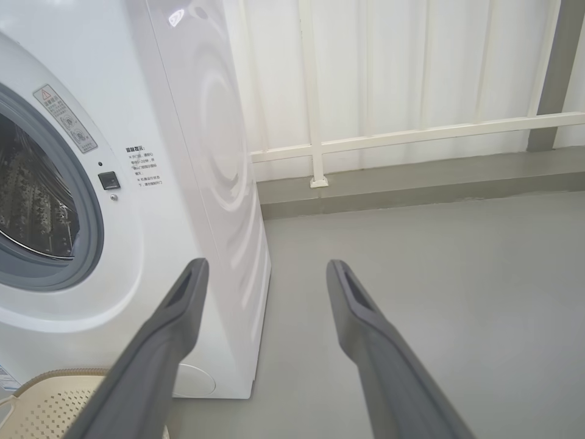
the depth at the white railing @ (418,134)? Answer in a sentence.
From the viewpoint of this photo, the white railing @ (418,134) is 1266 mm away.
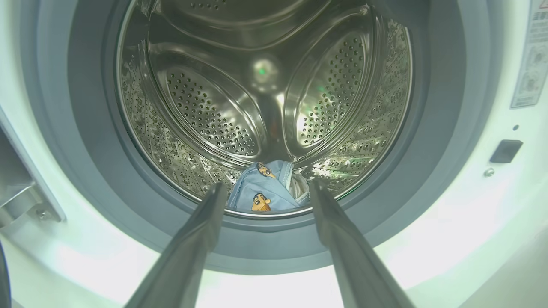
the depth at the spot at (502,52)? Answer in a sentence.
From the viewpoint of this photo, the spot at (502,52) is 129 mm away.
